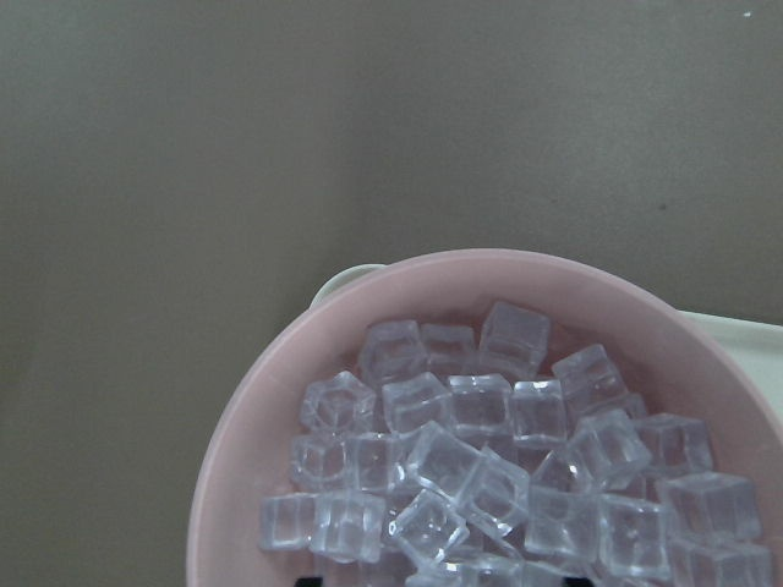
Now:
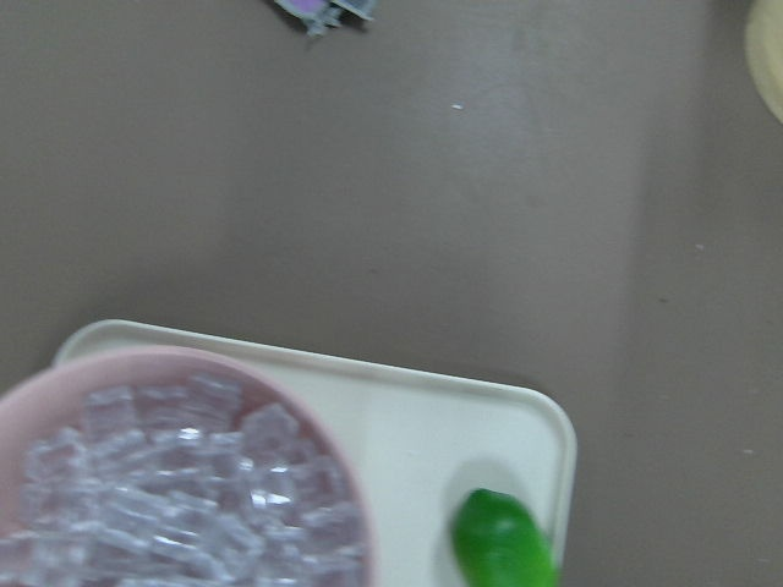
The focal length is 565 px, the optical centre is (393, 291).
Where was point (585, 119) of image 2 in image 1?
out of view
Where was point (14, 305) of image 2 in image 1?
[258, 256]
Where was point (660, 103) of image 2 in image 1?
out of view
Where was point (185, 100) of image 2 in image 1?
[432, 34]
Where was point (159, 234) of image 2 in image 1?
[410, 176]
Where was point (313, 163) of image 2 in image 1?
[583, 88]
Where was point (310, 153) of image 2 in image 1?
[578, 77]
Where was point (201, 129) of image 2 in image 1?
[451, 61]
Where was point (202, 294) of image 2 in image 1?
[461, 239]
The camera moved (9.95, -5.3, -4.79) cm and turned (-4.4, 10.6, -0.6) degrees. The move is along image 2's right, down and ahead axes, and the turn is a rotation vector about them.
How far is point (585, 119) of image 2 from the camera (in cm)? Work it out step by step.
Same point in image 1: out of view, so can't triangulate
Estimated depth ≈ 37.5 cm
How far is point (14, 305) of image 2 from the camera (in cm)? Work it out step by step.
Same point in image 1: (258, 256)
Lens distortion: small
Without the rotation = (258, 256) rotated by (4.4, -10.6, 0.6) degrees = (140, 206)
Shift in x = 140 - 14 = 126 px
Pixels from centre = 140 - 393 = -253 px
Depth = (focal length × move right - pixels from centre × move ahead) / shift = (565 × 9.95 - (-253) × (-4.79)) / 126 = (5621.75 - 1211.87) / 126 = 4409.88 / 126 = 35.0 cm
